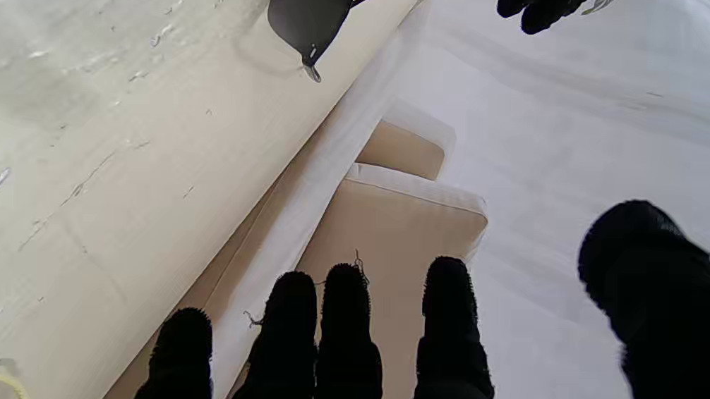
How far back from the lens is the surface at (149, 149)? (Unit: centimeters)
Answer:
23.8 cm
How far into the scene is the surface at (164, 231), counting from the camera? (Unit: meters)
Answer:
0.319 m
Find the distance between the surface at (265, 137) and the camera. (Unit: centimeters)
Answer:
39.7 cm
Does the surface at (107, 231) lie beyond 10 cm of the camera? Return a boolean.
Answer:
true
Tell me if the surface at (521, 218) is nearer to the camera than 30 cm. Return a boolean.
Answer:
false
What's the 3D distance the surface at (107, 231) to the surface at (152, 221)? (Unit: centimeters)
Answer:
4.4 cm
